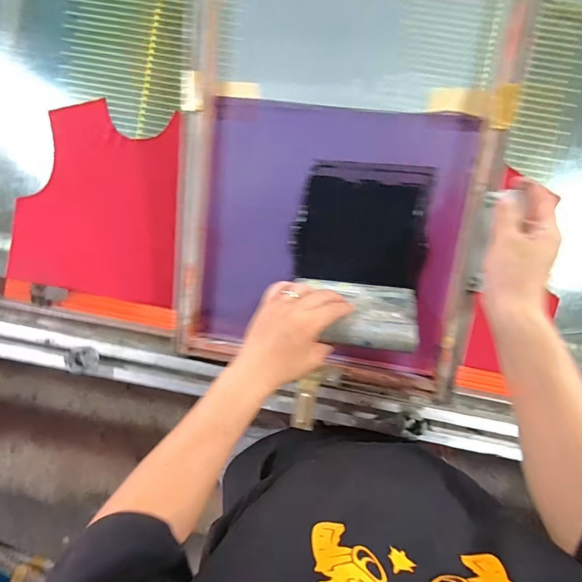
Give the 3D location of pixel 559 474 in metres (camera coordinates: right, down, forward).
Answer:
(0.241, 0.166, 0.325)

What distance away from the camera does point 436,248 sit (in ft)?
1.654

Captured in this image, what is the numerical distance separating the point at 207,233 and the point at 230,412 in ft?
0.937

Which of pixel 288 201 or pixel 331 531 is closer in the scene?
pixel 331 531

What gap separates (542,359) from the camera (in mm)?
352

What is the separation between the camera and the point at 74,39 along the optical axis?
62.6 cm

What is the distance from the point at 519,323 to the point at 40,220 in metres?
0.683

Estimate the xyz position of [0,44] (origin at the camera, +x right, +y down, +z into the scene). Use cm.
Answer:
(-46.4, -38.7, 63.9)

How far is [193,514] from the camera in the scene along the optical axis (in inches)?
13.23

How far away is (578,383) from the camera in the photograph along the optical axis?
1.123 feet

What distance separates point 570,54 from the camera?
22.64 inches

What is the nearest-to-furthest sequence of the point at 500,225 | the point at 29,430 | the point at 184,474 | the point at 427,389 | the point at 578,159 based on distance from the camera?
1. the point at 184,474
2. the point at 500,225
3. the point at 427,389
4. the point at 578,159
5. the point at 29,430

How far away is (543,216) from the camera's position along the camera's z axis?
0.411m

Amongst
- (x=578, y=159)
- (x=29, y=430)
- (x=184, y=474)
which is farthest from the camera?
(x=29, y=430)

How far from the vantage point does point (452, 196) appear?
49.4cm

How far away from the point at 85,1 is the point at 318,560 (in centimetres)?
80.9

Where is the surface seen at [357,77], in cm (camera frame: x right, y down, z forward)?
(8.8, -27.8, 53.3)

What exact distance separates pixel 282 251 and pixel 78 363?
0.348 meters

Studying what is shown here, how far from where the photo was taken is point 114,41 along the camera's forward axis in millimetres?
622

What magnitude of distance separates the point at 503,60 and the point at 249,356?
443 mm

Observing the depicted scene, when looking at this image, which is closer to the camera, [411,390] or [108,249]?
[411,390]

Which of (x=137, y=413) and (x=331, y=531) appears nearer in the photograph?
(x=331, y=531)

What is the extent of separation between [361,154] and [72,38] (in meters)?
0.493
